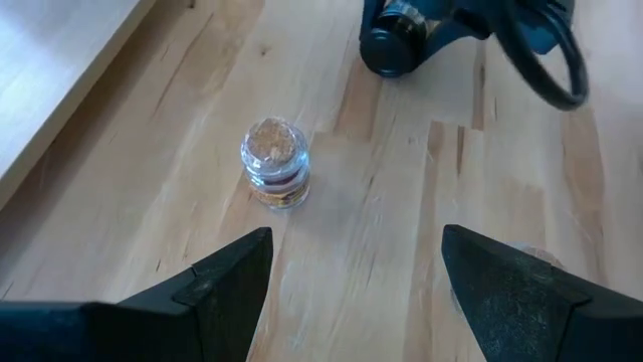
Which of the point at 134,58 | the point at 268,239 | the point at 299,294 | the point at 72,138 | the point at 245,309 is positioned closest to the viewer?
the point at 245,309

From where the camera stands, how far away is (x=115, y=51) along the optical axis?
0.799 feet

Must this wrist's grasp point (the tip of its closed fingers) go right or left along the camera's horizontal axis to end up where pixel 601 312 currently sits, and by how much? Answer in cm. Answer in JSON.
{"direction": "right", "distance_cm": 3.6}

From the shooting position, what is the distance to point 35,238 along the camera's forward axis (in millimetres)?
214

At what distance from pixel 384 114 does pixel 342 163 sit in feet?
0.19

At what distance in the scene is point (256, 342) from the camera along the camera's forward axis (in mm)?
190

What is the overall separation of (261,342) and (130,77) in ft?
0.79

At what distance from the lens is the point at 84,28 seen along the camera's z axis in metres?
0.24

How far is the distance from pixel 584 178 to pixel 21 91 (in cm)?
40.2

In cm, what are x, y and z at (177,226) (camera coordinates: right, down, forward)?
(-9.9, 2.9, 22.0)

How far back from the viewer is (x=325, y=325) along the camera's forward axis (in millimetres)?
195

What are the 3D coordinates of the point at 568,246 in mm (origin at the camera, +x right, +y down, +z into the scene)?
(166, 43, 219)

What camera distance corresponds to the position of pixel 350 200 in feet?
0.76

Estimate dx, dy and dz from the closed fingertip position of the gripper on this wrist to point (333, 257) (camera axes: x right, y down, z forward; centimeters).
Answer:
(-0.4, 2.9, 10.3)

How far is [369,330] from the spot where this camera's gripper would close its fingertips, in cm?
11.1

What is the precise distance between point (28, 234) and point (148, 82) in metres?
0.14

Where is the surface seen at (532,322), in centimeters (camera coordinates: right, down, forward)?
(4.3, 2.8, 6.6)

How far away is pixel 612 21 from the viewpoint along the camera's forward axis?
31.9 cm

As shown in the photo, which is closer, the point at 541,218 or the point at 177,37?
the point at 541,218

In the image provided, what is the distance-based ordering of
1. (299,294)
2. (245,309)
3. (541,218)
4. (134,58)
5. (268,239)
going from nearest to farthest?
(245,309), (268,239), (299,294), (541,218), (134,58)

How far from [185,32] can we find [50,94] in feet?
0.43

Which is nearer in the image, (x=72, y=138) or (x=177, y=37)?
(x=72, y=138)

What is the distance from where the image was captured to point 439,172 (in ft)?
0.79

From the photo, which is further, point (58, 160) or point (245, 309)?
point (58, 160)

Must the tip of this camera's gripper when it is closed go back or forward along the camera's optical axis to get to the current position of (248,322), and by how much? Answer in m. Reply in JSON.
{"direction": "back", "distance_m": 0.025}

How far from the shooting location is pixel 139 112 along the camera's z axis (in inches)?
10.29

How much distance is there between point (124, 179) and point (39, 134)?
54 millimetres
